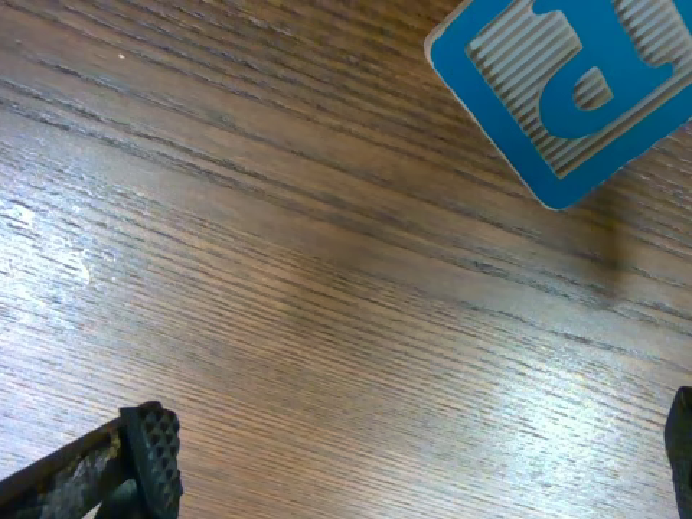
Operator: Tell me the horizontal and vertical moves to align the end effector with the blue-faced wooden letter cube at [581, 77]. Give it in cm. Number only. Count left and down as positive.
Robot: [-2.3, -6.7]
